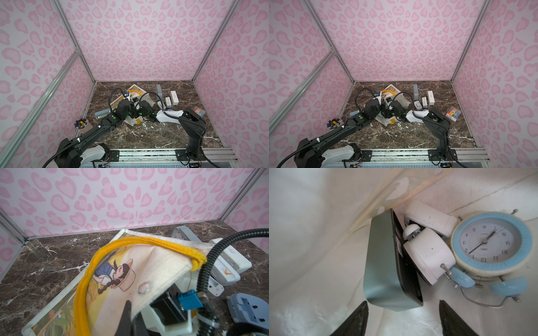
Measured along the approach axis, the fingertips are short of the round blue twin-bell clock at column 490, row 240 by 0.055 meters.
In this image, the round blue twin-bell clock at column 490, row 240 sits on the gripper's right.
The planar move that aligns the end effector with the white boxy clock at column 429, row 217 is 0.042 meters right and 0.066 meters up.
Counting only the direction the gripper points, the white boxy clock at column 429, row 217 is ahead of the jaw tips by 0.098 meters.
To line the gripper up with the round blue twin-bell clock at column 490, row 240 in its own frame, it must move 0.045 meters up.
